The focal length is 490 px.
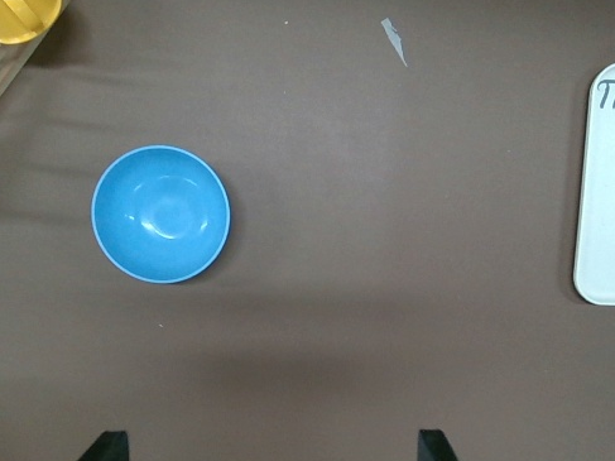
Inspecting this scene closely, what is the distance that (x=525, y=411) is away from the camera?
557 millimetres

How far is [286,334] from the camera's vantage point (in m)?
0.54

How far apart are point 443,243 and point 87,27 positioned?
0.45 metres

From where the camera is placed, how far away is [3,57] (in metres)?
0.48

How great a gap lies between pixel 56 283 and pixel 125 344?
0.331 feet

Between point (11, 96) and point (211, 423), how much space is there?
417 millimetres

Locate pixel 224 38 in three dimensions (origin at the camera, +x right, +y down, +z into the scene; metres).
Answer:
(-0.088, -0.203, 0.527)

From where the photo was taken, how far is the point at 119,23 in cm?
52.3

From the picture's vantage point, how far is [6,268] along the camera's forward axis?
20.87 inches

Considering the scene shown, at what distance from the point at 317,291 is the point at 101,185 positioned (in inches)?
9.78

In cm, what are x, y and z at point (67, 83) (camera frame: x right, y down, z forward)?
(-25.5, -15.5, 52.4)

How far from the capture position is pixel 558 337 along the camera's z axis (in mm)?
554

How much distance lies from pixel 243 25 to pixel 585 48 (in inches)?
14.61

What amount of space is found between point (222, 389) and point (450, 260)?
0.29 metres

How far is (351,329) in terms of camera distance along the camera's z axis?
0.55 metres

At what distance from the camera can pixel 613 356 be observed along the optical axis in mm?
557

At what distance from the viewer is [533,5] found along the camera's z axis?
0.54 m

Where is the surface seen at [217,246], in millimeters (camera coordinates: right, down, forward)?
(-91, 17, 498)
